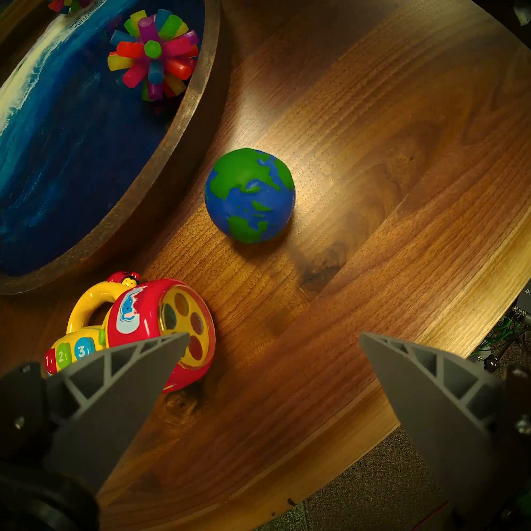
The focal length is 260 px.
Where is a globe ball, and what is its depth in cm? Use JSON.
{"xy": [251, 195], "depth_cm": 15.5}
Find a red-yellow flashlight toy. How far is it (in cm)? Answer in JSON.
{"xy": [153, 325], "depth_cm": 14.7}
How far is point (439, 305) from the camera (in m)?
0.20
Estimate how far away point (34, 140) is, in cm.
22.7
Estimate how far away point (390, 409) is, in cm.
20.5
